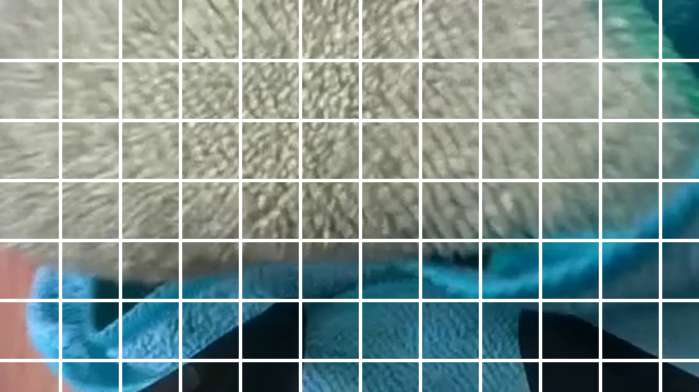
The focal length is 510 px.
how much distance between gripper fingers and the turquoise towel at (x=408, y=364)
0.4 in.

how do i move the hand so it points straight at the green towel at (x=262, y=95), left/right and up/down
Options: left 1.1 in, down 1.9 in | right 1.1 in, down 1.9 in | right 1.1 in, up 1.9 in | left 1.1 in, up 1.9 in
left 1.1 in, up 1.9 in

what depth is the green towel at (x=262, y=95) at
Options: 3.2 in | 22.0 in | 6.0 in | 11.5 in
3.2 in

